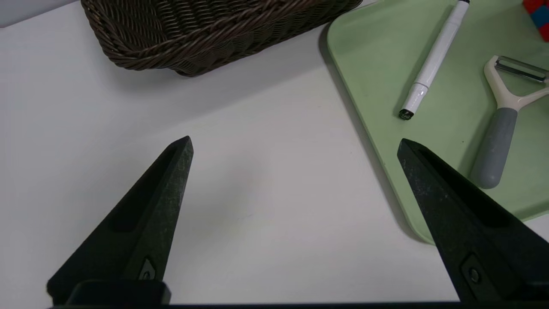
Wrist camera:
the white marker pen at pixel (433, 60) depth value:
11.4 in
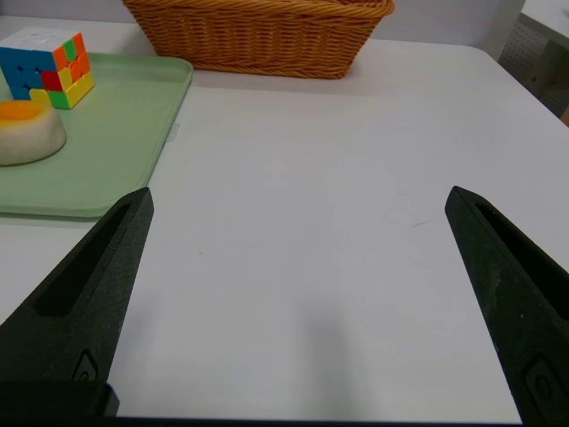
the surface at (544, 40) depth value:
34.2 in
